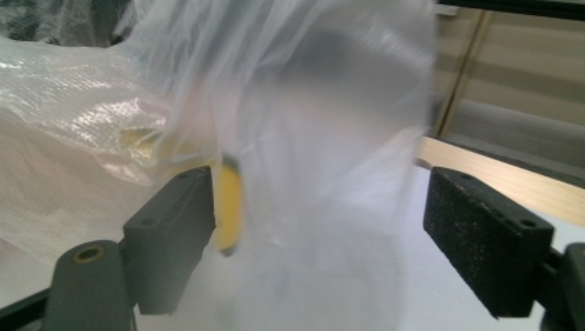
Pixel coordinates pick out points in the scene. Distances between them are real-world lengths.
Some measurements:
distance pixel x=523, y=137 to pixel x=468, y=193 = 72 inches
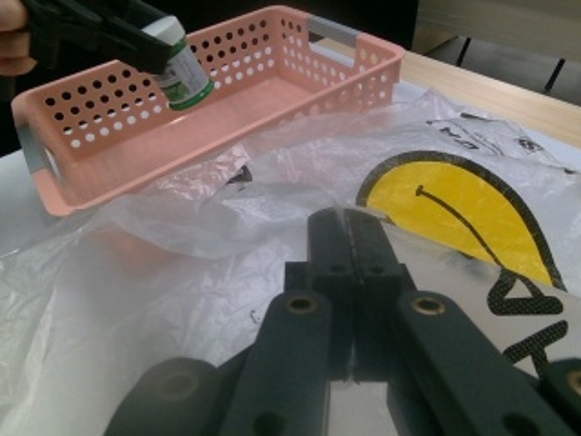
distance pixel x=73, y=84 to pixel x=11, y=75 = 4 inches
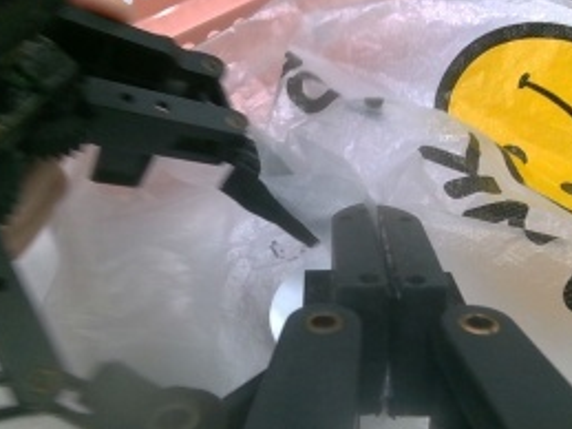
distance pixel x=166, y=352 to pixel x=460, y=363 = 7 inches
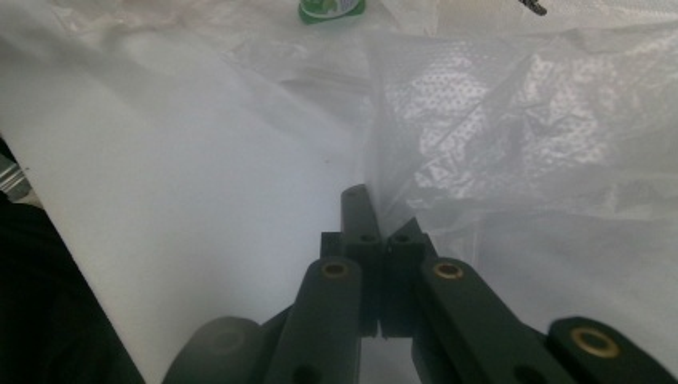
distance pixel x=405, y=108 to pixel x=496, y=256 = 3 inches
